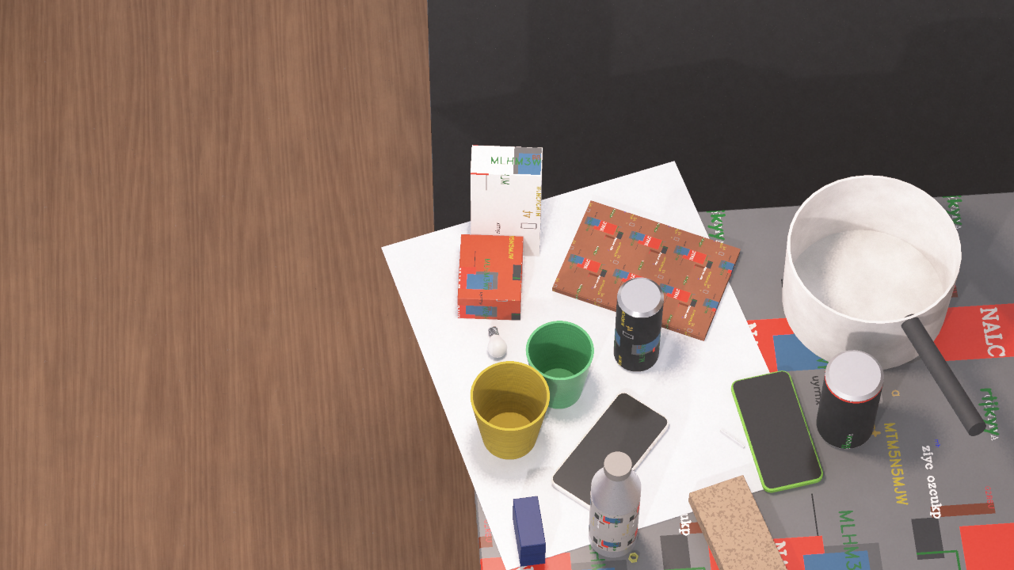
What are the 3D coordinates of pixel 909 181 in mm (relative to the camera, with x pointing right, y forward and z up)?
(562, 4402, 144)

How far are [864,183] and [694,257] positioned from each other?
22.1 cm

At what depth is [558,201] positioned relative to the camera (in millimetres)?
3796

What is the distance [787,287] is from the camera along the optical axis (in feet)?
12.037

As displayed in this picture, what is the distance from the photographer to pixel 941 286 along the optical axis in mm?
3733

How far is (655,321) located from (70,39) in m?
1.743

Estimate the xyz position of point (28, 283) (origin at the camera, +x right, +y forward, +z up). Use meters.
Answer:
(-0.728, 4.801, 0.003)

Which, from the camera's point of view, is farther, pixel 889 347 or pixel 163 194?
pixel 163 194

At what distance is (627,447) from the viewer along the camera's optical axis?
361.5cm

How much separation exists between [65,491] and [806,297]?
1.443m

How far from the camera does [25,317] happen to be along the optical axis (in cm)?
477.0

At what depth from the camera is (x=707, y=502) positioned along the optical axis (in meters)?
3.563

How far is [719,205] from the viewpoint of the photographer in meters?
4.418

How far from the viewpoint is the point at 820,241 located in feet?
12.353

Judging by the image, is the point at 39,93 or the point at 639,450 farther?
the point at 39,93

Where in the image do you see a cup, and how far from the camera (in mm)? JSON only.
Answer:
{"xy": [509, 408], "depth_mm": 3637}

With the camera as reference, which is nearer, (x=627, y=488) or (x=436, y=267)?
(x=627, y=488)

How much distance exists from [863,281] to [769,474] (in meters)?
0.288
